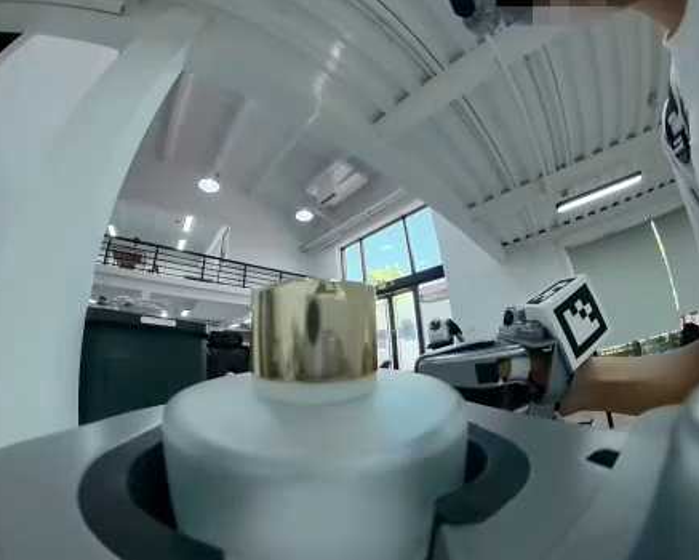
When pixel [175, 159] and pixel [523, 136] are compared by camera distance, the farther is pixel [175, 159].
The nearer to the camera, of pixel [288, 247] and pixel [490, 304], is pixel [490, 304].
For pixel [242, 221] versus pixel [165, 292], the deeper object is pixel [242, 221].
Pixel [490, 304] lies at a distance from pixel [288, 247] of about 5.40 metres.
